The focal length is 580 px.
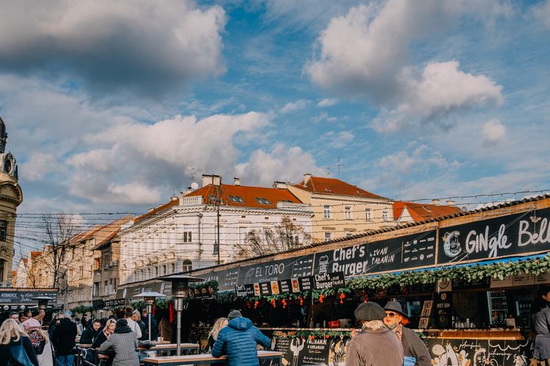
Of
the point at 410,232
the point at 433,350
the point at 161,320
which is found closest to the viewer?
the point at 433,350

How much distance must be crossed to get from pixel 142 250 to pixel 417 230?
2075 inches

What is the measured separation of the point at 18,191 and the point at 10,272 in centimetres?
913

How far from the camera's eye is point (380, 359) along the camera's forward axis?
556 cm

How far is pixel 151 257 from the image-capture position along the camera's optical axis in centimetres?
6174

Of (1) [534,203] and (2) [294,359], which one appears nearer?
(1) [534,203]

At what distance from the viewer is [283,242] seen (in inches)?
2146

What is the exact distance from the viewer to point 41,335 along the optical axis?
28.5 feet

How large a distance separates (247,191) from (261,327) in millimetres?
44692

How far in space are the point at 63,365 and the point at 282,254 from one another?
954 cm

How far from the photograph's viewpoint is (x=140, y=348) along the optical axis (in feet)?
37.6

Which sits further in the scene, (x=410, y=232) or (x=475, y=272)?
(x=410, y=232)

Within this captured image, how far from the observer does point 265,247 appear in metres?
55.1

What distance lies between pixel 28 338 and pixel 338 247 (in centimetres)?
1172

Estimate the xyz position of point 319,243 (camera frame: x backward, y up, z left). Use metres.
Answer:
(-19.85, -2.07, -1.53)

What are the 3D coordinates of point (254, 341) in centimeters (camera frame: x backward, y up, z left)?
(-899, -245, 32)

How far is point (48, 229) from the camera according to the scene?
186ft

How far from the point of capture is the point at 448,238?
13876mm

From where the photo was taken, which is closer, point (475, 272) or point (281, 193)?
point (475, 272)

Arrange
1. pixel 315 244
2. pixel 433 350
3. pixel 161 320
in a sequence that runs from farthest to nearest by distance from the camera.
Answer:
pixel 161 320 → pixel 315 244 → pixel 433 350

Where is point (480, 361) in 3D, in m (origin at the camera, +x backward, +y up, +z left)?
(-11.50, -3.53, -4.07)

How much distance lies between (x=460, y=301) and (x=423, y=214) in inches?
2093

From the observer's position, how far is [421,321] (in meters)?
14.9
